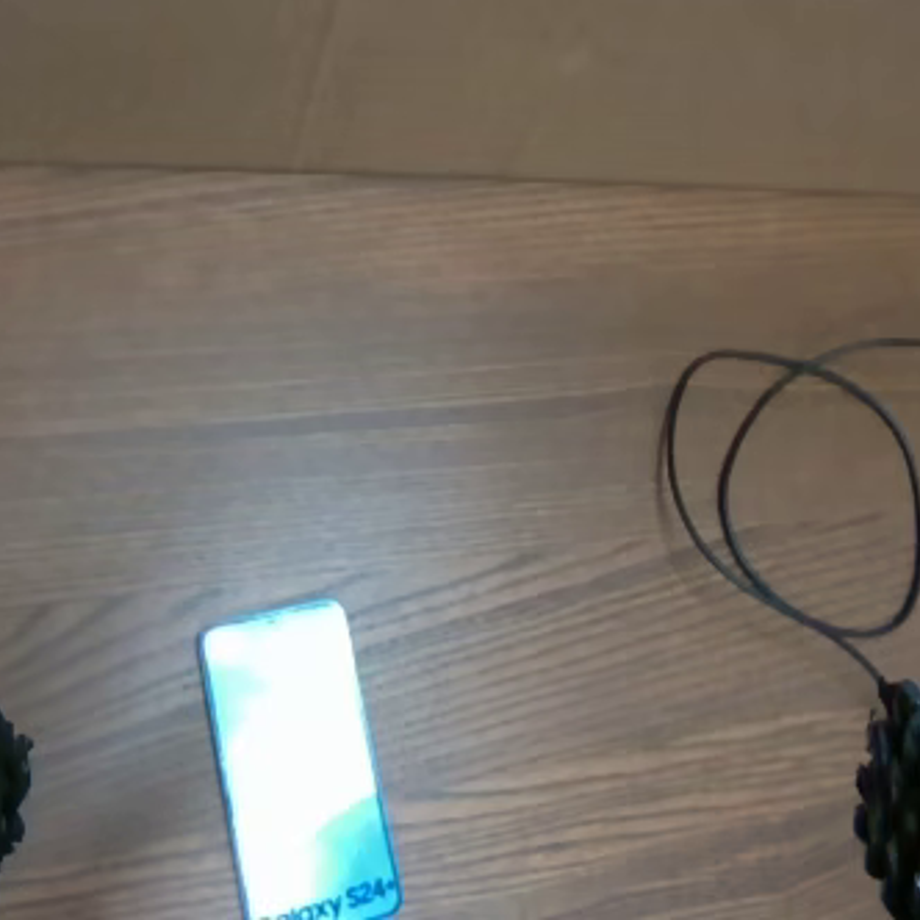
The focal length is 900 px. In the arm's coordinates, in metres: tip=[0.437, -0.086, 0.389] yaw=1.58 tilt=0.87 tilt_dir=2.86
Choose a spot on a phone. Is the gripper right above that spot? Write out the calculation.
Phone: pixel (317, 863)
Where the gripper would land: (185, 754)
Offset right in the picture ≈ 0.067 m
Offset up in the picture ≈ -0.049 m
Picture right, in the arm's axes = (cos(yaw), sin(yaw)) = (cos(1.58), sin(1.58)) = (-0.009, 1.000)
Picture up, in the arm's axes = (-sin(yaw), cos(yaw)) = (-1.000, -0.009)
Move = offset right · picture right + offset up · picture up = 0.067 · (-0.009, 1.000) + (-0.049) · (-1.000, -0.009) = (0.048, 0.067) m
Target = tip + move = (0.437, -0.086) + (0.048, 0.067) = (0.485, -0.019) m
Length of the move = √(0.048² + 0.067²) = 0.082 m
Lined up (within 0.02 m)? 0.082 ≥ 0.02, so no
